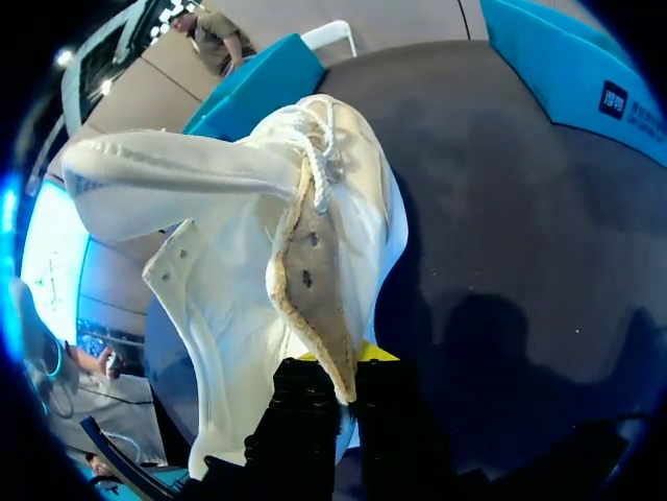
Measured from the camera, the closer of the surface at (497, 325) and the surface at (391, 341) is the surface at (497, 325).
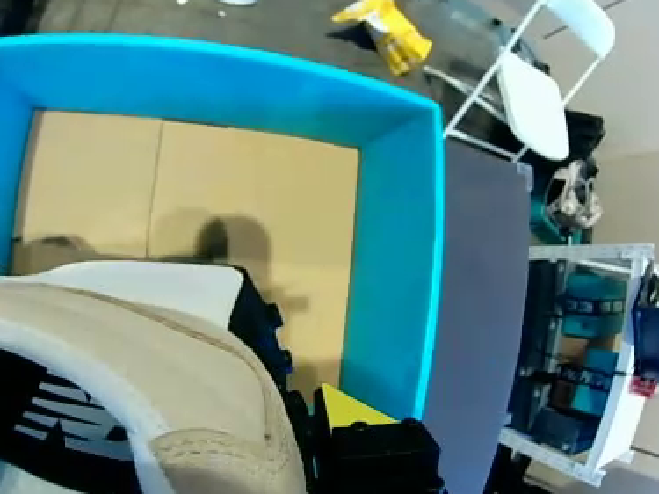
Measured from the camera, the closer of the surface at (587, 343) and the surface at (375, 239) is the surface at (375, 239).
